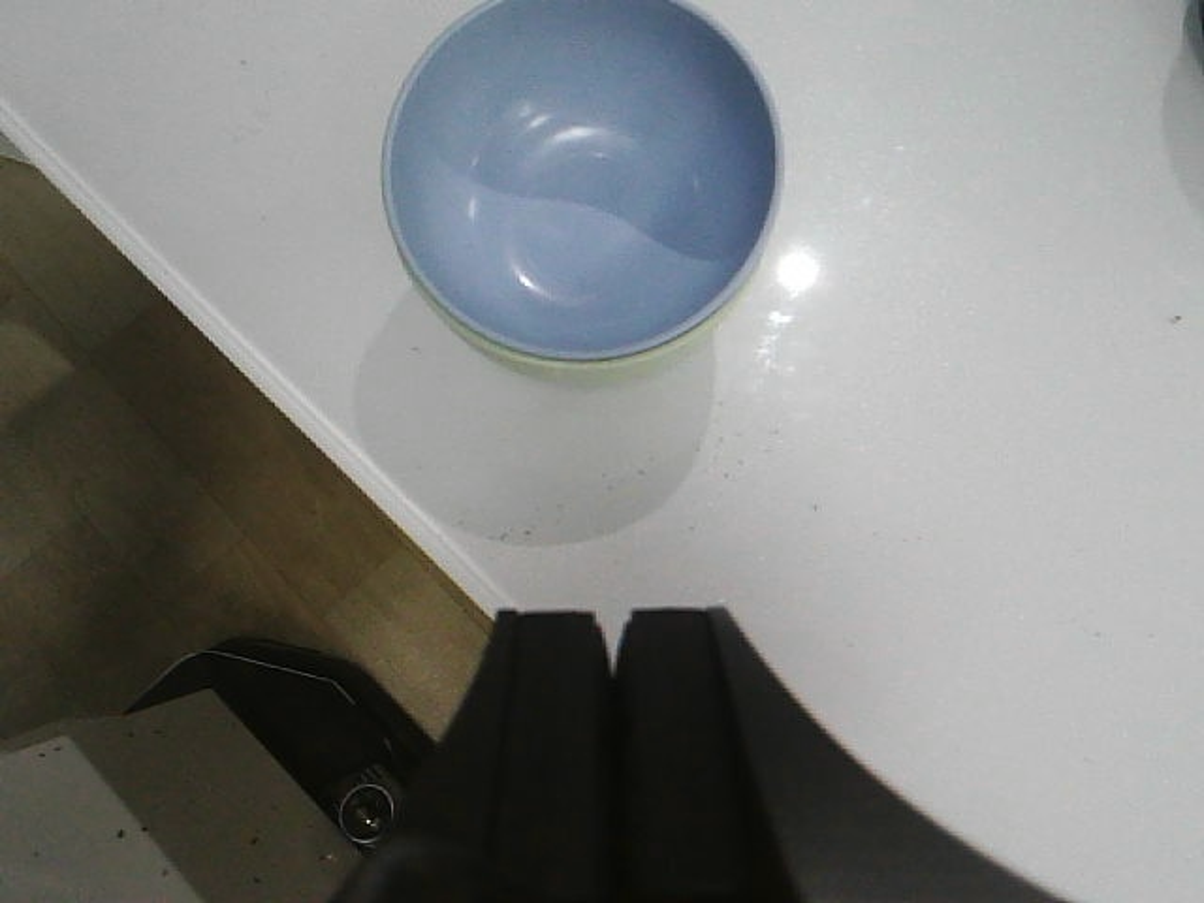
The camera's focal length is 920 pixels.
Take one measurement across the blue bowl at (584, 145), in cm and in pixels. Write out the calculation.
True span ≈ 13.3 cm
Edges: (384, 180), (776, 180)
Apparent span = 776 - 384 = 392 px
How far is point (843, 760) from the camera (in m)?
0.084
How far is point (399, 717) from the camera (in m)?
1.026
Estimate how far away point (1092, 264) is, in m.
0.382
